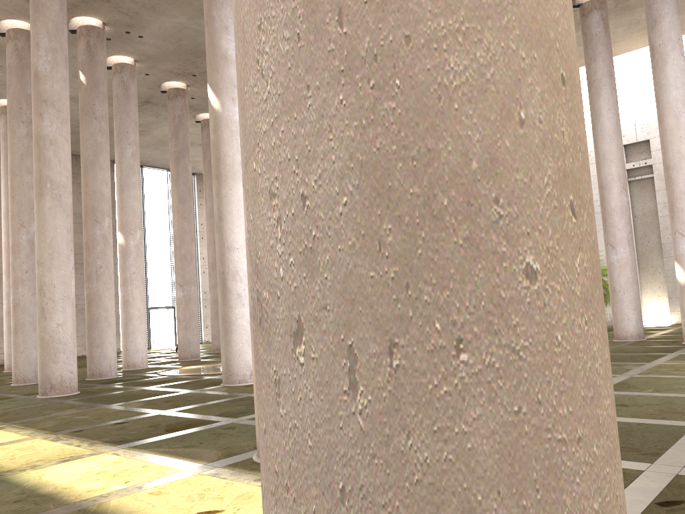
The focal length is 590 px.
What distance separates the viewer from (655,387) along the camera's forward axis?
8.81 m

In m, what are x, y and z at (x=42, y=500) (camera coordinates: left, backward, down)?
(2.62, -5.17, 2.12)

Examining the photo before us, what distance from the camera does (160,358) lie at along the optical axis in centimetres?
2418

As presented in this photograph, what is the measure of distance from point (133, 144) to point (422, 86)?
20571 millimetres

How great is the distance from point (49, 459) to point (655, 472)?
6.24m

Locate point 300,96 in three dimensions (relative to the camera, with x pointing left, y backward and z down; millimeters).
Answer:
(81, -1130, -305)

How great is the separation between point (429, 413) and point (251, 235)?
0.55 m

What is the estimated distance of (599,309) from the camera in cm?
117

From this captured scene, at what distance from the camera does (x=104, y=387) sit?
46.6 ft

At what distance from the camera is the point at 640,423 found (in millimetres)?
6520

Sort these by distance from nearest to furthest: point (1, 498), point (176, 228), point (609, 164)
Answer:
1. point (1, 498)
2. point (609, 164)
3. point (176, 228)

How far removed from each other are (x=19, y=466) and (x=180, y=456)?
1782mm

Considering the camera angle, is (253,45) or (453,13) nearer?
(453,13)

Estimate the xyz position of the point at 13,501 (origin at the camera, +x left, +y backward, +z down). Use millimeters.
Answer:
(2885, -5195, 2141)

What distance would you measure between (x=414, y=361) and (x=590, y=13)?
20.0 metres

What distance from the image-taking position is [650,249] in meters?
23.7

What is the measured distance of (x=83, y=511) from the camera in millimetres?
4776

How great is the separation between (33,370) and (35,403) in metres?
5.04

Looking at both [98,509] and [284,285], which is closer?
[284,285]

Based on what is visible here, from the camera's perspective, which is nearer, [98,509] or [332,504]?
[332,504]

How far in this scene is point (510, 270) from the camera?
104 centimetres

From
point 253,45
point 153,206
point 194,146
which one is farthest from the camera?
point 153,206

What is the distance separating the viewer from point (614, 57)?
24713 millimetres
